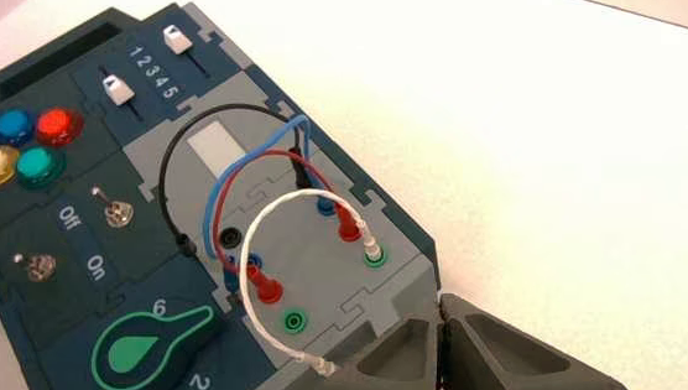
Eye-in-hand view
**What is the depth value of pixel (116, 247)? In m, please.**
around 0.339 metres

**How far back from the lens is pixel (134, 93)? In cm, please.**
around 40.7 centimetres

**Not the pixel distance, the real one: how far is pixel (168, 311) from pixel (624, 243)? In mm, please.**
around 295 millimetres

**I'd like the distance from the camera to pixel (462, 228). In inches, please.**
around 14.9 inches

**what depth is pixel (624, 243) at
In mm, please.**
around 341 millimetres

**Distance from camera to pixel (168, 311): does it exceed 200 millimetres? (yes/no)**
yes

